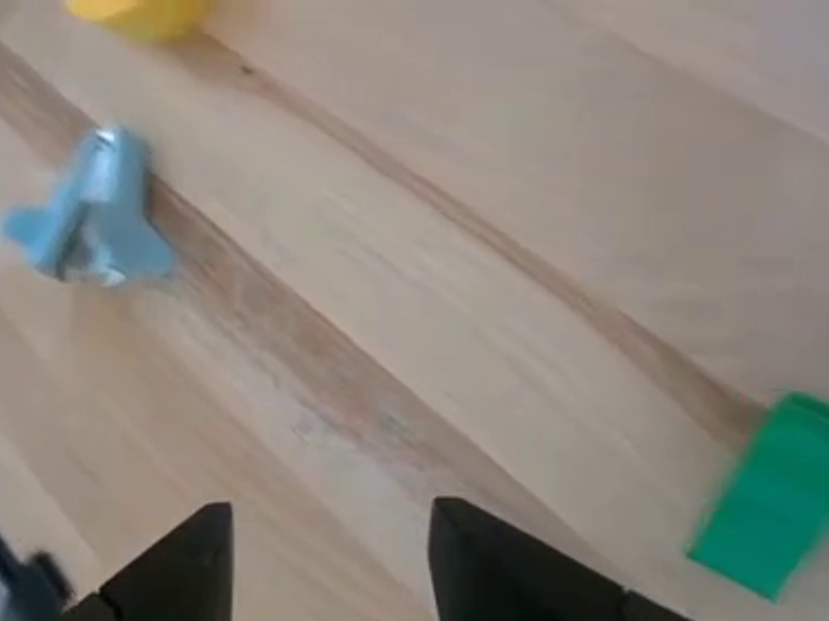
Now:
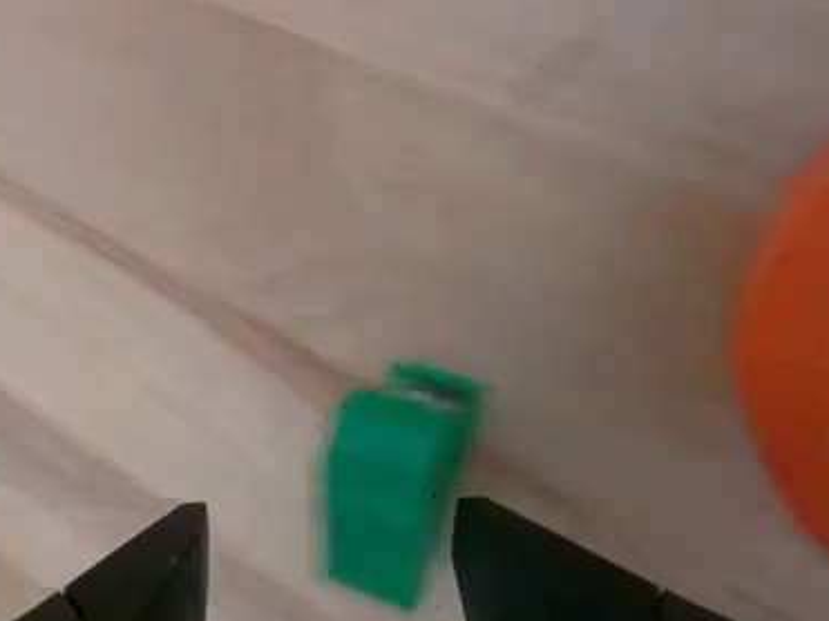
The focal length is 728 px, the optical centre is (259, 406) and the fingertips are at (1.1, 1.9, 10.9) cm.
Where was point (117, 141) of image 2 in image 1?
[552, 167]
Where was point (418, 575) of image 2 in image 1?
[787, 573]
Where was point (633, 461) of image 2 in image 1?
out of view
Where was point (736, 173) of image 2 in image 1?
out of view
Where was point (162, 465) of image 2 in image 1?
[510, 437]
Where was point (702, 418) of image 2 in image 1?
out of view
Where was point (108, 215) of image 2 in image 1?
[522, 225]
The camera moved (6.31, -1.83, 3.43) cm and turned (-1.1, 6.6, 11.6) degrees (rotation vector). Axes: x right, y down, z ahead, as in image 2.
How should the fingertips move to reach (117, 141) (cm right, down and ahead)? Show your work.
Match in image 1: (552, 167)
Lens distortion: small
Without the rotation = (552, 167) rotated by (1.1, -6.6, -11.6) degrees = (408, 116)
Shift in x = 408 − 117 = 291 px
Pixels from centre = 408 − 259 = 149 px
Depth = (focal length × move right − pixels from centre × move ahead) ÷ shift = (728 × 6.31 − 149 × 3.43) ÷ 291 = (4593.68 − 511.07) ÷ 291 = 4082.61 ÷ 291 = 14.0 cm
Right of the camera = (x − centre x) × depth ÷ focal length = (117 − 259) × 14.0 ÷ 728 = -2.7 cm
Down from the camera = (y − centre y) × depth ÷ focal length = (141 − 406) × 14.0 ÷ 728 = -5.1 cm
Offset = (right, down, depth) − fingertips = (-2.7, -5.1, 14.0) − (1.1, 1.9, 10.9) = (-3.8, -7.0, 3.1) cm
Between the fingers? no
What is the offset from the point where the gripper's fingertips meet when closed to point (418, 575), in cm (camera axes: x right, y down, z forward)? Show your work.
Match in image 1: (787, 573)
Lens distortion: small
Without the rotation = (787, 573) rotated by (1.1, -6.6, -11.6) degrees = (687, 454)
Shift in x = 687 − 418 = 269 px
Pixels from centre = 687 − 259 = 428 px
Depth = (focal length × move right − pixels from centre × move ahead) ÷ shift = (728 × 6.31 − 428 × 3.43) ÷ 269 = (4593.68 − 1468.04) ÷ 269 = 3125.64 ÷ 269 = 11.6 cm
Right of the camera = (x − centre x) × depth ÷ focal length = (418 − 259) × 11.6 ÷ 728 = 2.5 cm
Down from the camera = (y − centre y) × depth ÷ focal length = (575 − 406) × 11.6 ÷ 728 = 2.7 cm
Offset = (right, down, depth) − fingertips = (2.5, 2.7, 11.6) − (1.1, 1.9, 10.9) = (1.4, 0.8, 0.7) cm
Between the fingers? maybe
